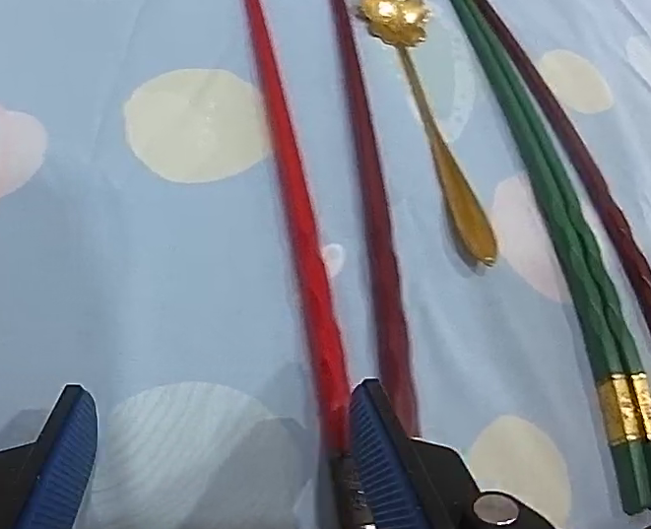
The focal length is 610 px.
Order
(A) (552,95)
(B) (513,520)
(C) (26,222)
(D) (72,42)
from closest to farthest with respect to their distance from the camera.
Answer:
(B) (513,520), (C) (26,222), (D) (72,42), (A) (552,95)

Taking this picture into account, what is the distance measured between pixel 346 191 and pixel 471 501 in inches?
4.15

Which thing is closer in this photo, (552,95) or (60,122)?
(60,122)

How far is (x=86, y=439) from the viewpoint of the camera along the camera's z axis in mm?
109

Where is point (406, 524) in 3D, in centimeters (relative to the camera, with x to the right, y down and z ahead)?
(1.4, 4.0, 8.8)

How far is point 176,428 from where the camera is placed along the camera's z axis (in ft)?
0.425

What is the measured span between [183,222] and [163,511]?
0.074m

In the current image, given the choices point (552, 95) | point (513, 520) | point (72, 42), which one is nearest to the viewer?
point (513, 520)

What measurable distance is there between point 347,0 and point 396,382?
0.148m

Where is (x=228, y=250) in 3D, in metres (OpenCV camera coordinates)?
(-0.025, -0.004, 0.154)

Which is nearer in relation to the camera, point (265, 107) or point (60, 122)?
point (60, 122)

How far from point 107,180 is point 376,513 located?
0.359 feet

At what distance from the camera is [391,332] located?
15.2 cm

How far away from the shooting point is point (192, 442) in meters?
0.129

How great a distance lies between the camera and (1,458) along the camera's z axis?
0.278ft

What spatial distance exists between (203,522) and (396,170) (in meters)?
0.113

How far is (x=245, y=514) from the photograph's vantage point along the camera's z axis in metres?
0.124

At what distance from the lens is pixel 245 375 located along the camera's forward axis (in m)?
0.139

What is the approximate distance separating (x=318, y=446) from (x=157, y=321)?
0.048 m

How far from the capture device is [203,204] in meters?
0.159

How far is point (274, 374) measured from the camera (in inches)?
5.56

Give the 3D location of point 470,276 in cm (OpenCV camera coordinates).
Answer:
(4.1, 0.4, 16.8)
